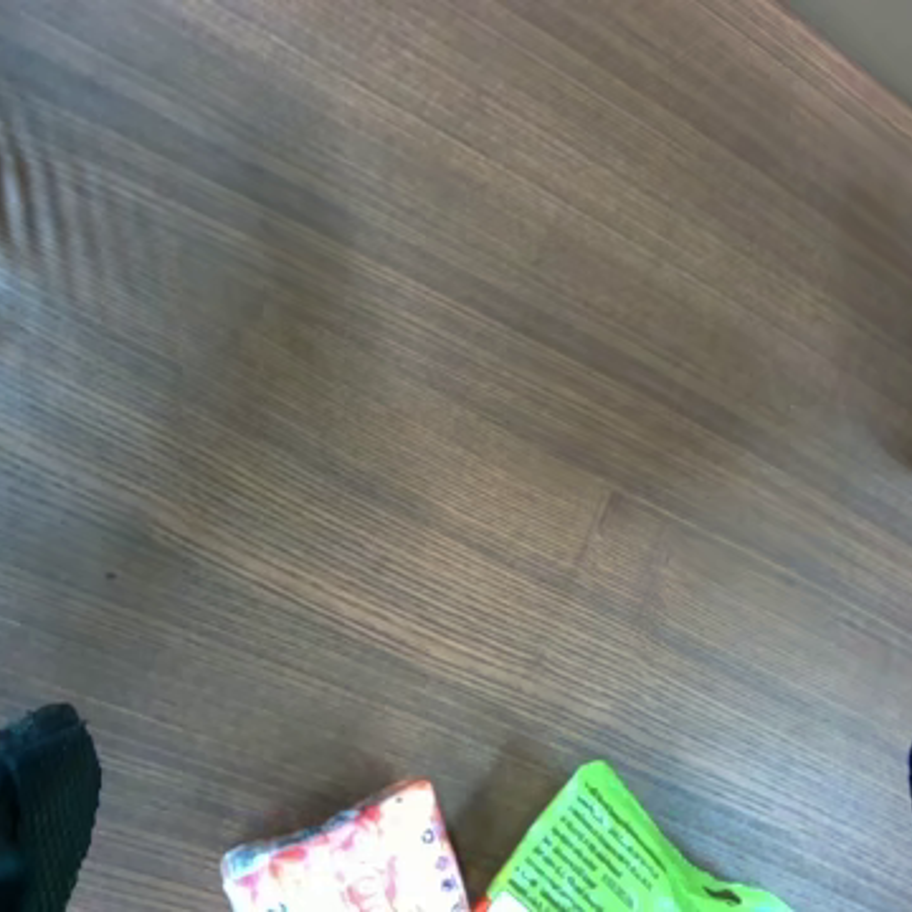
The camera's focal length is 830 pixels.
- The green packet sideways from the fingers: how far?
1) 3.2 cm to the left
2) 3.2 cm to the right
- 2
